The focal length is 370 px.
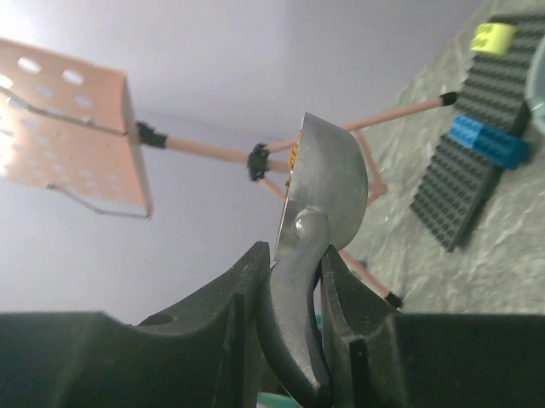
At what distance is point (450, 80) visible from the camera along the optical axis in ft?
1.841

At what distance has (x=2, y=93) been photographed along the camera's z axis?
0.460m

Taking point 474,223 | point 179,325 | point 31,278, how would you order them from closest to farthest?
point 179,325 → point 474,223 → point 31,278

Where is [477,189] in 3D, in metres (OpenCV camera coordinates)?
(0.243, -0.018, 0.416)

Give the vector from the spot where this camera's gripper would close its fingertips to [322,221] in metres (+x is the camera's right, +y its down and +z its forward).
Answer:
(0.011, -0.011, 0.002)

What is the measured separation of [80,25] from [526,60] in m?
0.798

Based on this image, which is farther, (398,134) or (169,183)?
(169,183)

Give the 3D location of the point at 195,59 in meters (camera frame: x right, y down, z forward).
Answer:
(-0.162, -0.308, 0.804)

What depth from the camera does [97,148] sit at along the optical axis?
0.535 m

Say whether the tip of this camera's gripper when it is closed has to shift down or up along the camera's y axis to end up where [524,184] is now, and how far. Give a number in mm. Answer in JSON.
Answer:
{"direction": "up", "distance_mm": 39}

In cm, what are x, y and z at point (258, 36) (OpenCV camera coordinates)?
(-2.5, -31.5, 69.8)

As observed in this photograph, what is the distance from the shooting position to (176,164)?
1028mm

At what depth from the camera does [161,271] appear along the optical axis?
954 millimetres

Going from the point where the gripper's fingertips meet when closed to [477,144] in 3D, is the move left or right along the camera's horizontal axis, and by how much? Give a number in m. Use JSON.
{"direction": "right", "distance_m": 0.234}

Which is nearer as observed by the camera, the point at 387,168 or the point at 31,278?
the point at 387,168

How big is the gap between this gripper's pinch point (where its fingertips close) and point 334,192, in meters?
0.034

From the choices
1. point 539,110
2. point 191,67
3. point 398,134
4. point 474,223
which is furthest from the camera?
point 191,67

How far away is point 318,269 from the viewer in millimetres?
122

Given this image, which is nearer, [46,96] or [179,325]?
[179,325]

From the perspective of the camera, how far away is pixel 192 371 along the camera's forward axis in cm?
5.4

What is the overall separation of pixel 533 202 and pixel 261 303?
1.208ft

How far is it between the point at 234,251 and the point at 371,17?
25.49 inches

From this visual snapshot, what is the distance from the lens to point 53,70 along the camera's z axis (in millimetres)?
415

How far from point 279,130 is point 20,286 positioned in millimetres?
725

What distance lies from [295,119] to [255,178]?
0.399 m

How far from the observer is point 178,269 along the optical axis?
0.962 m

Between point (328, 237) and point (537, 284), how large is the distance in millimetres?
306
